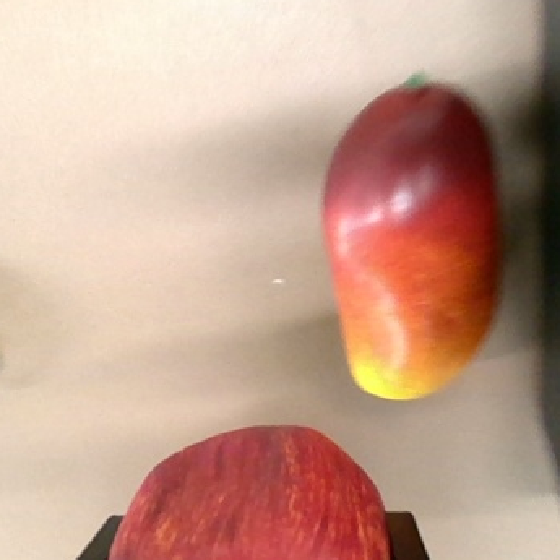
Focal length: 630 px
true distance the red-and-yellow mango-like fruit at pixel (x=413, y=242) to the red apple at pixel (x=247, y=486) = 10.5cm.
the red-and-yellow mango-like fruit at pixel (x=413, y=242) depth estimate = 20.8cm.
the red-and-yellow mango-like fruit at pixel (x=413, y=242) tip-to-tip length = 11.2cm.
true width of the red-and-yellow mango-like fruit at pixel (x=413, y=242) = 6.0cm.
